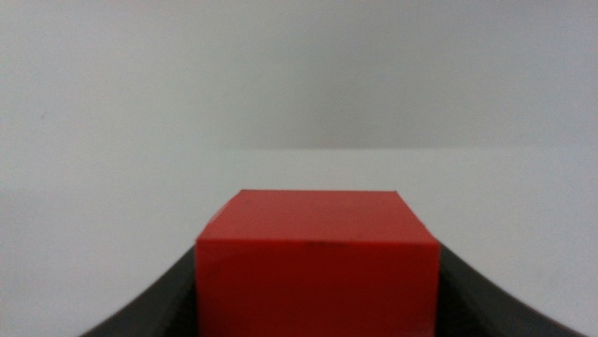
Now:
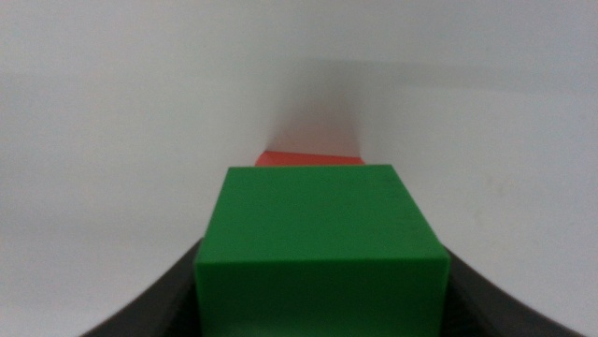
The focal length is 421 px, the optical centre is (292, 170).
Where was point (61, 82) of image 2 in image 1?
[76, 196]
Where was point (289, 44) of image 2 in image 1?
[308, 142]
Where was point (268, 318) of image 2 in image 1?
moved
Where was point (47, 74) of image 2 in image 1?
[62, 189]
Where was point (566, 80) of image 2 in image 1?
out of view
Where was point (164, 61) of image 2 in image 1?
[181, 168]
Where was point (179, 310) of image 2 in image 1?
on the gripper
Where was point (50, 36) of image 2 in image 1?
[65, 150]
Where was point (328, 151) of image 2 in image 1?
hidden
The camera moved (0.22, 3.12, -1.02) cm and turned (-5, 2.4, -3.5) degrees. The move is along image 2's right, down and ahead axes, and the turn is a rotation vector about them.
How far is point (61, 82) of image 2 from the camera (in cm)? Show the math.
In image 1: (76, 196)
Lens distortion: small
Without the rotation = (76, 196) rotated by (5, -2.4, 3.5) degrees = (53, 145)
Parallax in y = 145 - 82 = 63 px
Pixels from centre = 145 - 170 = -25 px
Depth = (focal length * move down - pixels from centre * move ahead) / parallax = (421 * 3.12 - (-25) * (-1.02)) / 63 = (1313.52 - 25.5) / 63 = 1288.02 / 63 = 20.4 cm
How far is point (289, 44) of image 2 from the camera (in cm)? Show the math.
In image 1: (308, 142)
Lens distortion: small
Without the rotation = (308, 142) rotated by (5, -2.4, 3.5) degrees = (293, 105)
Parallax in y = 105 - 44 = 61 px
Pixels from centre = 105 - 170 = -65 px
Depth = (focal length * move down - pixels from centre * move ahead) / parallax = (421 * 3.12 - (-65) * (-1.02)) / 61 = (1313.52 - 66.3) / 61 = 1247.22 / 61 = 20.4 cm
